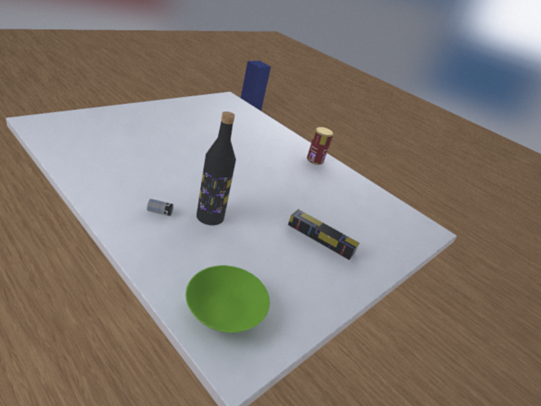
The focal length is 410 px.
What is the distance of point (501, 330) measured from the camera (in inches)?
86.74

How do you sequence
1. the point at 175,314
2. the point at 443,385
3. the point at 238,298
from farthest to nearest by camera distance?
the point at 443,385 → the point at 238,298 → the point at 175,314

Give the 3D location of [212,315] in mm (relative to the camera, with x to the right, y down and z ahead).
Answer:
(-118, 230, 831)

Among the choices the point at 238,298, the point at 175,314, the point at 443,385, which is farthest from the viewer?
the point at 443,385

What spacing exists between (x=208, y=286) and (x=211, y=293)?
17 millimetres

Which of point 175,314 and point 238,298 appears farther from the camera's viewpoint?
point 238,298

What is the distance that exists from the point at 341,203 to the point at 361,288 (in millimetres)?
362

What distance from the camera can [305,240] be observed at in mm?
1105

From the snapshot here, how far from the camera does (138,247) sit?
3.095 ft

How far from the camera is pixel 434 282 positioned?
2.398 meters

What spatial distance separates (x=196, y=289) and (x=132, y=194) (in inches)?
15.21

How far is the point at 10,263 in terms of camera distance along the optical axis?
182.5 centimetres

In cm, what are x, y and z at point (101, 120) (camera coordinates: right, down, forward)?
(-58.3, -28.4, 138.8)

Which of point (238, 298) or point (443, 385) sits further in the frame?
point (443, 385)

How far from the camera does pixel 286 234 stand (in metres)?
1.107

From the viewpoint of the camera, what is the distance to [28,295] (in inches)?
67.47

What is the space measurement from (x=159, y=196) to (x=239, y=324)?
463mm

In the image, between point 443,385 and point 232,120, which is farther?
point 443,385

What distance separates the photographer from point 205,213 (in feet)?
3.432

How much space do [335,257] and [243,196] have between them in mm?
329

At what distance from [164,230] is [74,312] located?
97.2 cm

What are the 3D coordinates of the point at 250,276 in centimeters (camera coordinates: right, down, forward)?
(-4.5, 16.1, 89.9)

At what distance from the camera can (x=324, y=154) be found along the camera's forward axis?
1.455 metres
